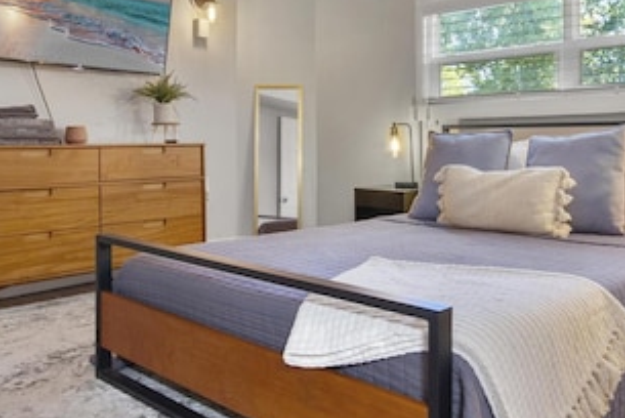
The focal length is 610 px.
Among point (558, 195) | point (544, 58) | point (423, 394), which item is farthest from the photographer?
point (544, 58)

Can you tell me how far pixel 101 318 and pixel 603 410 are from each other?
1940 millimetres

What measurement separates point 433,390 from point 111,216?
3100mm

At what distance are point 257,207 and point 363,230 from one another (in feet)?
8.21

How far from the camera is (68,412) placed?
2419 millimetres

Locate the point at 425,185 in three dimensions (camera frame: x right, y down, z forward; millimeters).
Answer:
(651, -143, 3445)

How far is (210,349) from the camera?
83.1 inches

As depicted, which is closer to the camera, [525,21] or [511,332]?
[511,332]

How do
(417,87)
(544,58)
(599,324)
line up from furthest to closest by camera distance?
(417,87), (544,58), (599,324)

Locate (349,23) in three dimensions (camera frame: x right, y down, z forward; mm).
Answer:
(314, -1557, 4934)

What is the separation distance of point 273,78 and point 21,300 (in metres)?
2.54

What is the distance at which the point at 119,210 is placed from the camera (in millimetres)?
4118

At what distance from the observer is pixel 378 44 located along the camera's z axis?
15.6 ft

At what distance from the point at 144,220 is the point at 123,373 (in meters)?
1.70

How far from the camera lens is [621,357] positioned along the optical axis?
1.84 meters

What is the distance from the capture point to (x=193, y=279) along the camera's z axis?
2225 millimetres

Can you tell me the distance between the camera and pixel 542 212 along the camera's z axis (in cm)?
277

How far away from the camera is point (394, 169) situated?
4.70 m

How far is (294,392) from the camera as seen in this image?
1.81 m

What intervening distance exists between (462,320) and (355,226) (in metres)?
1.73

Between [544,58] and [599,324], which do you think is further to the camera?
[544,58]

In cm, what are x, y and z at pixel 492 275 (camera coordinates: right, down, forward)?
(60, 21, 201)

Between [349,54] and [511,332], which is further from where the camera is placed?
[349,54]
